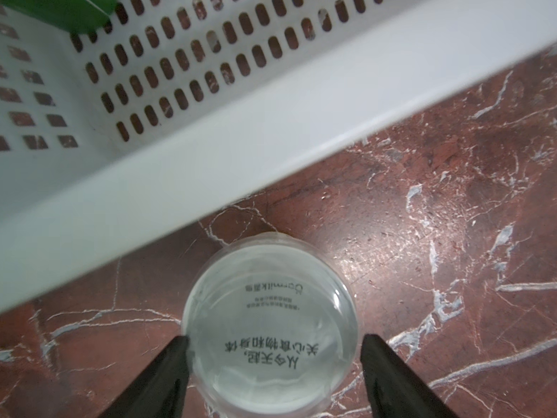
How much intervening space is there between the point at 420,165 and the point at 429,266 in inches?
2.38

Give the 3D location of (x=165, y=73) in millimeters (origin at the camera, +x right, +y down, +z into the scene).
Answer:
(-62, -69, 130)

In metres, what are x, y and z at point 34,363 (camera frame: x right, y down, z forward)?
(-0.170, 0.101, 0.163)

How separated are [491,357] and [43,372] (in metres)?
0.309

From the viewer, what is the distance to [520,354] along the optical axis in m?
0.164

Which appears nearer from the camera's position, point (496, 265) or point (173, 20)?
point (173, 20)

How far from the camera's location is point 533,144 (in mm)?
142

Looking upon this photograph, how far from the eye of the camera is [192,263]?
0.499 feet

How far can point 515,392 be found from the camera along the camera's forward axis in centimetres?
16.8

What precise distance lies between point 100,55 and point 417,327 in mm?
244

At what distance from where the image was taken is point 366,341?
0.091 metres

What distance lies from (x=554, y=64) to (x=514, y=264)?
0.362 ft

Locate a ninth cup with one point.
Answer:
(269, 322)

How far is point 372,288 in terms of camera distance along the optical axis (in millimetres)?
156

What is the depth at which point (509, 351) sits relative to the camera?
0.163m

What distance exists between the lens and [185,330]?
0.094 metres

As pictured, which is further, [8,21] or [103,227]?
[8,21]
